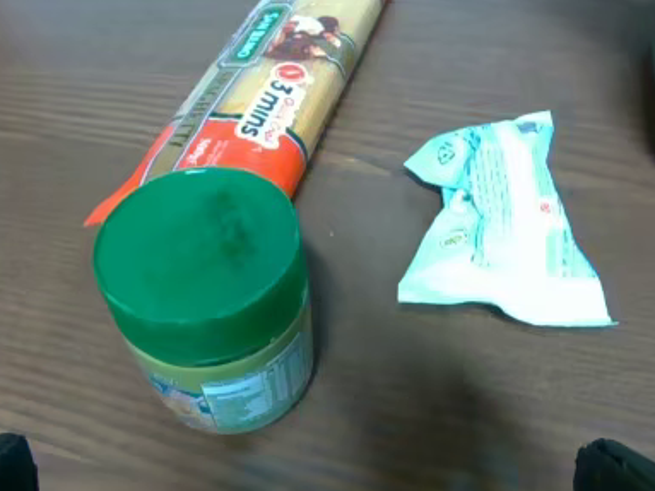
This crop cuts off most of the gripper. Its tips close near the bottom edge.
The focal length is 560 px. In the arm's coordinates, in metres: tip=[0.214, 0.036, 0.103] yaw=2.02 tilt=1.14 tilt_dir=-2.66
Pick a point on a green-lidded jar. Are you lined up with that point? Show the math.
Green-lidded jar: pixel (199, 247)
Going straight down, the gripper lands: below the image
Error right in the image ≈ -0.033 m
Error up in the image ≈ 0.079 m
Image right, in the arm's axes = (cos(yaw), sin(yaw)) = (cos(2.02), sin(2.02)) = (-0.434, 0.901)
Image up, in the arm's axes = (-sin(yaw), cos(yaw)) = (-0.901, -0.434)
Move = error right × image right + error up × image up = -0.033 × (-0.434, 0.901) + 0.079 × (-0.901, -0.434) = (-0.057, -0.064) m
Goal = tip + move = (0.214, 0.036) + (-0.057, -0.064) = (0.157, -0.028) m
Distance to move = √((-0.057)² + (-0.064)²) = 0.086 m
Lined up (within 0.02 m)? 0.086 ≥ 0.02, so no
